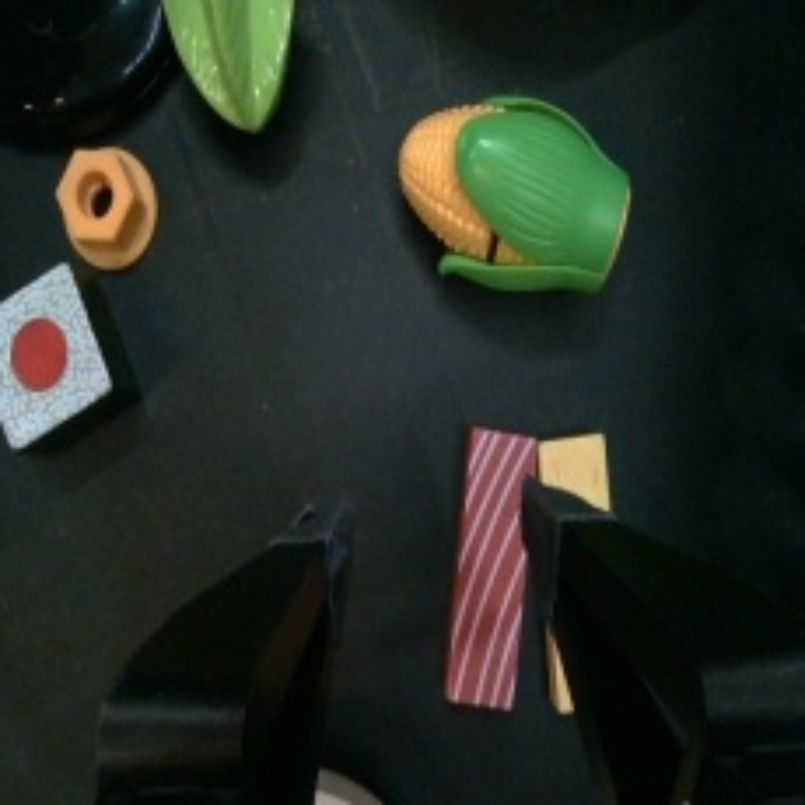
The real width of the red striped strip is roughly 1 in.
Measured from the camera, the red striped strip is 8 in away.
